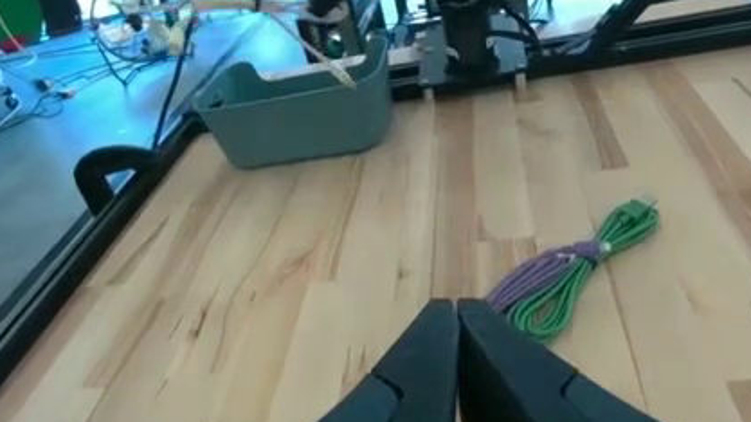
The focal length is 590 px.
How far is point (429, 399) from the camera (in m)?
0.068
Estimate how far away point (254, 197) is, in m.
0.607
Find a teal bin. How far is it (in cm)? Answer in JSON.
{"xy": [294, 119], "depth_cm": 61.3}
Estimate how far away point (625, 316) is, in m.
0.372
